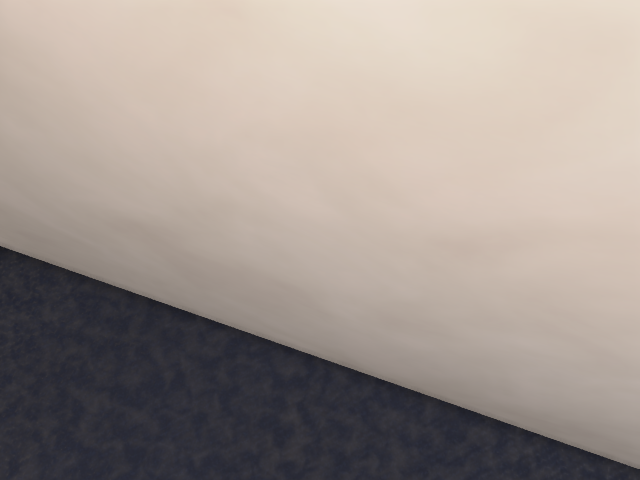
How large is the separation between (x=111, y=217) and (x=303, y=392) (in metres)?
0.764

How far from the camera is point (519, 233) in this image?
2.328ft

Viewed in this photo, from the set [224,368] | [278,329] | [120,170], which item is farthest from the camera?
[224,368]

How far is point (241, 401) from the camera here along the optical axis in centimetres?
165.3

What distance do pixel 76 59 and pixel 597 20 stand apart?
1.829 feet

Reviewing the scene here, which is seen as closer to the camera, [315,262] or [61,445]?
[315,262]

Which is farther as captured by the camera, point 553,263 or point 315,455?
point 315,455

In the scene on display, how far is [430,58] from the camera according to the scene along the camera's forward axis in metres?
0.502

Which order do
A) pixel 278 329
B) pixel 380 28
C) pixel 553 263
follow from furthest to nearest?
pixel 278 329 → pixel 553 263 → pixel 380 28

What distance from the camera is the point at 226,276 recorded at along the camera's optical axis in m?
1.290

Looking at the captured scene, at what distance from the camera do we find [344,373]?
1688 millimetres

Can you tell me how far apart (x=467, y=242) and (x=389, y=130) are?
0.232 m

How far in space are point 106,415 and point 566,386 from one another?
117.9cm

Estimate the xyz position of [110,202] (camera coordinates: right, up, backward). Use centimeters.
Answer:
(-39.1, 7.0, -111.2)

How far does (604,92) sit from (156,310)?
1.497 m

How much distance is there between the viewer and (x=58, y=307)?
175.1 cm

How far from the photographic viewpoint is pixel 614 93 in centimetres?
46.9

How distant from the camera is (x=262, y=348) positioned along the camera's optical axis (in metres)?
1.713

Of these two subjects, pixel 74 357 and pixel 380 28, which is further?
pixel 74 357

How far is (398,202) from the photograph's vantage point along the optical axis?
2.434ft

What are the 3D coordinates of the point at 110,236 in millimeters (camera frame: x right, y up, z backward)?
(-463, 8, -1318)

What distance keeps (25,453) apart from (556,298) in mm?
1434

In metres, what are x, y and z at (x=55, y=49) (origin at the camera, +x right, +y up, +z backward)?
(-0.307, 0.221, -0.693)
